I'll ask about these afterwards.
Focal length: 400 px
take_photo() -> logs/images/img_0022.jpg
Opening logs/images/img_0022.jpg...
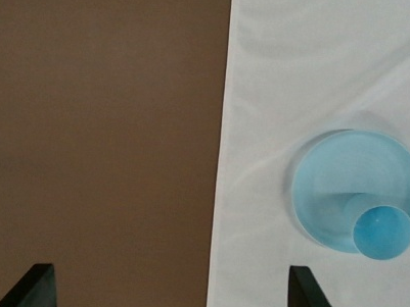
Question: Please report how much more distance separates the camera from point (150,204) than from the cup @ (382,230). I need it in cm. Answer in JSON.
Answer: {"result_cm": 9.4}

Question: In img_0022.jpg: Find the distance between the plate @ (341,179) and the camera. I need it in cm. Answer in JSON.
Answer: {"result_cm": 59.3}

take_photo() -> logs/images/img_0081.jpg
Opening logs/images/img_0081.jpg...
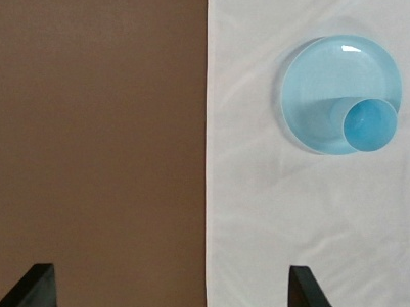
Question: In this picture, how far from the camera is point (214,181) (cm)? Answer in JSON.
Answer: {"result_cm": 65.2}

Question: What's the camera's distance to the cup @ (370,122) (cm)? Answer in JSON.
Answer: {"result_cm": 56.8}

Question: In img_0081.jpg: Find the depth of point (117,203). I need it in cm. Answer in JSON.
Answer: {"result_cm": 66.1}

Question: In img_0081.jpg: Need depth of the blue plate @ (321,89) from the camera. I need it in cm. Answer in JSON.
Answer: {"result_cm": 61.4}

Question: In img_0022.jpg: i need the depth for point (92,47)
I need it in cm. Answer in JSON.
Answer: {"result_cm": 60.1}

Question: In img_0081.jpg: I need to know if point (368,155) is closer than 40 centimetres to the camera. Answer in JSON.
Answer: {"result": false}

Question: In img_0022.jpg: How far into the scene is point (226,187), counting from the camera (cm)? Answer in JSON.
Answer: {"result_cm": 61.6}

